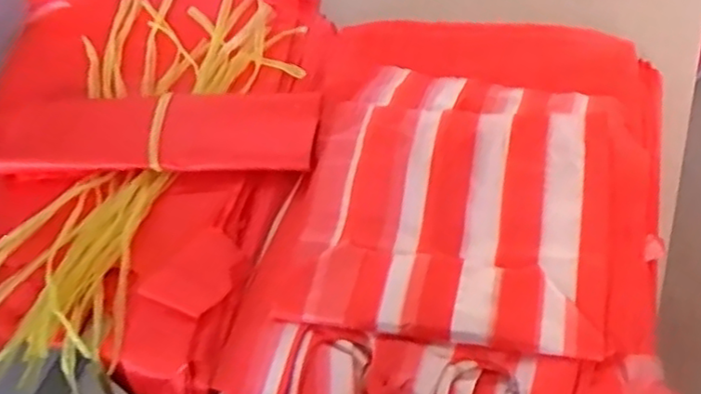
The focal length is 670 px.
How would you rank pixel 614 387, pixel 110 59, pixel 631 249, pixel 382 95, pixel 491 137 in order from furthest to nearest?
pixel 110 59 → pixel 382 95 → pixel 491 137 → pixel 631 249 → pixel 614 387

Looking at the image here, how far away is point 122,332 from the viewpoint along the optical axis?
2.435 ft

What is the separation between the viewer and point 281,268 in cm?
71.9

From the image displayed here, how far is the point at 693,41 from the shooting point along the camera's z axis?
78.4 centimetres

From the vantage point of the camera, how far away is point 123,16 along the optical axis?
0.960 meters

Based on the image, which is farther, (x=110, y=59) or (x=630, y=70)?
(x=110, y=59)

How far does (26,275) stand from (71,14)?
39.9 cm

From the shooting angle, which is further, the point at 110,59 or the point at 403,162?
the point at 110,59

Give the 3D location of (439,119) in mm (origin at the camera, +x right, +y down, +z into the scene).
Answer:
(99, -85, 727)

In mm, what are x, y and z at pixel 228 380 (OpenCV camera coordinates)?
(-115, 180, 687)

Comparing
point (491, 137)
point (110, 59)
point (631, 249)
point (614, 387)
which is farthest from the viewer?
point (110, 59)

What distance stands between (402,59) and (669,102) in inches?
12.85

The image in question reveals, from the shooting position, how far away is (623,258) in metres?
0.621

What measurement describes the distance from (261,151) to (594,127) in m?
0.394

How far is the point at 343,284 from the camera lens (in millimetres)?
656

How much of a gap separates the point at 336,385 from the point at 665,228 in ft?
1.242

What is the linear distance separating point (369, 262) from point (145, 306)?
24.1 cm

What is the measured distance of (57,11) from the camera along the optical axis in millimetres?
1008

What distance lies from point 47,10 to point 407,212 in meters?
0.627

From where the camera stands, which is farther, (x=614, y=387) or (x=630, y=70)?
(x=630, y=70)

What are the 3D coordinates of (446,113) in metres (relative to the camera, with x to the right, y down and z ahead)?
(0.106, -0.091, 0.724)

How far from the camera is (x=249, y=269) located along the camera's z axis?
75.8cm

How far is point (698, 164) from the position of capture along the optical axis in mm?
1218
